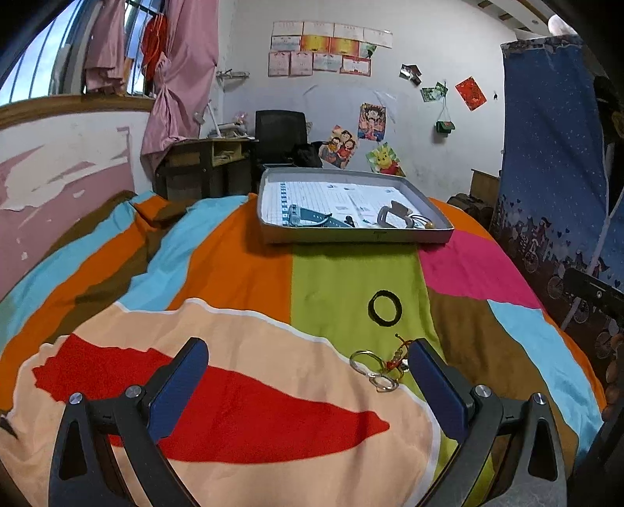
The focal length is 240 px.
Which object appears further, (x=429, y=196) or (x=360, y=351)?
(x=429, y=196)

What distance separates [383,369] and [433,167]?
2.404 meters

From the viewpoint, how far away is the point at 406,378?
0.238 meters

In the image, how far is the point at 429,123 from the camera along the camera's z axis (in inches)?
70.52

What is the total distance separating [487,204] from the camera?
118.4 centimetres

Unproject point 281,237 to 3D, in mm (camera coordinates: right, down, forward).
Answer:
(-39, -50, 349)

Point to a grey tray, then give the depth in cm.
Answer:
(359,236), 36.0 cm

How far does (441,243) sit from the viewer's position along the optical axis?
40.4cm

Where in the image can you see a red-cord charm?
[396,359]

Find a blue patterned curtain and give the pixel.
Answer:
(554, 156)

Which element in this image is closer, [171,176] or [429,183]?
[171,176]

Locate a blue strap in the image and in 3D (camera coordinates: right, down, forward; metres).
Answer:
(312, 218), at (0.006, -0.086, 0.379)

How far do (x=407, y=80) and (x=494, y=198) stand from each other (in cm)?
143.9

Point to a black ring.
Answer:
(384, 307)

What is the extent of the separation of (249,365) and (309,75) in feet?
7.725

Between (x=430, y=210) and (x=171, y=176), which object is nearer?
(x=430, y=210)

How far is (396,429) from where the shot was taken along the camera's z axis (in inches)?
7.09

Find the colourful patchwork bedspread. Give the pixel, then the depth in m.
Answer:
(234, 273), 0.323 m

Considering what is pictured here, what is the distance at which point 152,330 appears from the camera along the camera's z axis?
24.5cm

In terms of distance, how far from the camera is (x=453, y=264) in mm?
386

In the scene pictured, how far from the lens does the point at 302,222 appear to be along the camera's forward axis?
1.211 feet

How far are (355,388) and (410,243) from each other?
27.3 cm

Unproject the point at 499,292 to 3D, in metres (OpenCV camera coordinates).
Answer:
(0.372, 0.040, 0.358)
